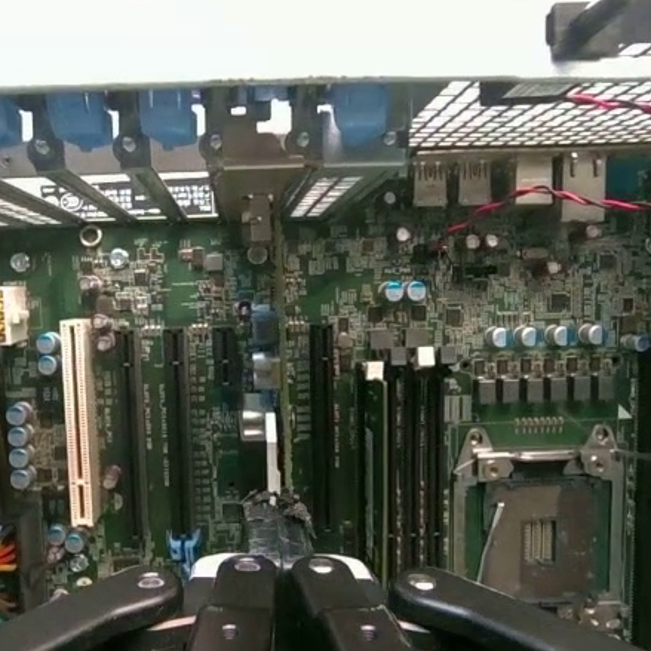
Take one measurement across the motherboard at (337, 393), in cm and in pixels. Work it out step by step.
Physical size ≈ 27.5 cm
Edges: (6, 370), (638, 415)
Apparent size = √((638 - 6)² + (415 - 370)²) = 634 px
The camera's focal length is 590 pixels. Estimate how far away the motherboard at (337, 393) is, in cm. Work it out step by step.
Distance = focal length × physical size / apparent size = 590 × 27.5 / 634 = 25.6 cm
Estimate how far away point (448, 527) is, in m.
0.255
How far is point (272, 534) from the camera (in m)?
0.145
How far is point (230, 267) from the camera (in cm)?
24.7
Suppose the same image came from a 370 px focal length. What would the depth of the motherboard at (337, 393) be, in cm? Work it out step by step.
Distance = focal length × physical size / apparent size = 370 × 27.5 / 634 = 16.0 cm
